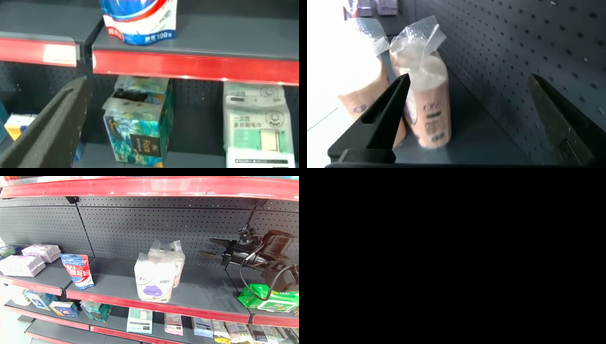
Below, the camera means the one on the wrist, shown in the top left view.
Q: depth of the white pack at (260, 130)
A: I'd say 691 mm.
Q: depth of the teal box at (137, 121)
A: I'd say 621 mm.
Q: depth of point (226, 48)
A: I'd say 457 mm.
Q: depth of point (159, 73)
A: I'd say 471 mm.
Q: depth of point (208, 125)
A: I'd say 829 mm.
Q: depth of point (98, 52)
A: I'd say 478 mm.
